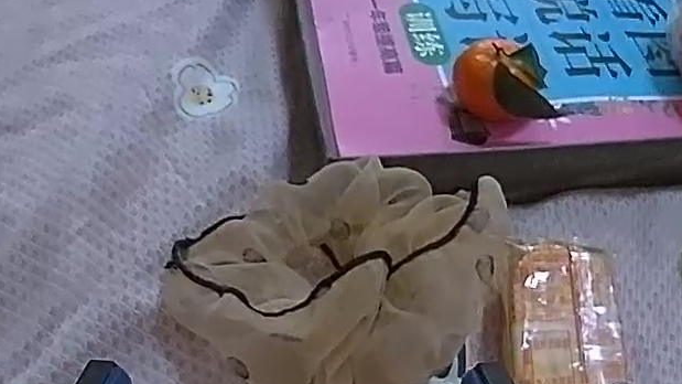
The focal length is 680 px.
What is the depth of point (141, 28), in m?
0.337
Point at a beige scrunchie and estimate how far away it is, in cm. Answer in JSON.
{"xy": [353, 286], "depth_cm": 19.2}
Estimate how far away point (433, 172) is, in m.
0.253
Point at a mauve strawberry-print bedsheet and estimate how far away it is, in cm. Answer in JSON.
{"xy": [28, 66], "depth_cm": 31.8}
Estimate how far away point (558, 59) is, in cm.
32.4
